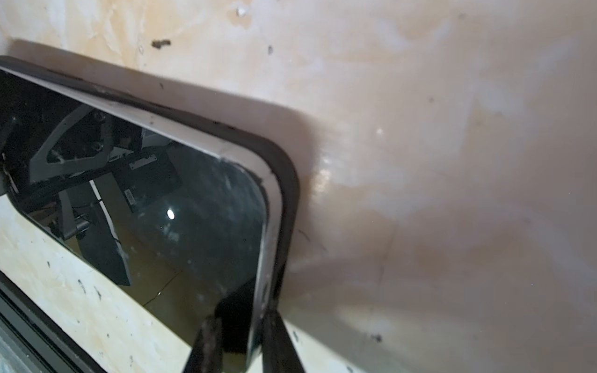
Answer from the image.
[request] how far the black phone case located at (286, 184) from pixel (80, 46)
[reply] 9.1 centimetres.
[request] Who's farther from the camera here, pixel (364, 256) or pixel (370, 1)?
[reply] Pixel (364, 256).
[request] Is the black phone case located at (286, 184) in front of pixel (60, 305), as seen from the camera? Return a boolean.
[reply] True
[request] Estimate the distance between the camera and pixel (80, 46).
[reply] 10.0 centimetres.
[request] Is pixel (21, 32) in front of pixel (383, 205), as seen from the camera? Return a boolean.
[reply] False
